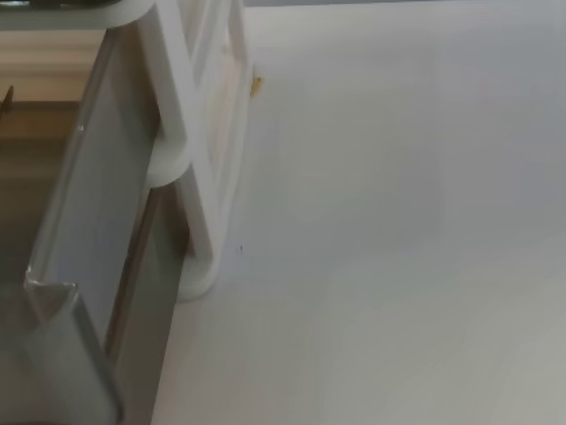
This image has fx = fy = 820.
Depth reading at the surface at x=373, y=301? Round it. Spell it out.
forty-six centimetres
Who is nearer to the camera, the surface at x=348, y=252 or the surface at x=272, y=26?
the surface at x=348, y=252
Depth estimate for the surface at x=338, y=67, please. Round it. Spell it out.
fifty-nine centimetres
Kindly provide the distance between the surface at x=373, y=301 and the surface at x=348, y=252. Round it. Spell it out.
four centimetres
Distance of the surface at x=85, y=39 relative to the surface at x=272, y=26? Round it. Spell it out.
twenty-four centimetres
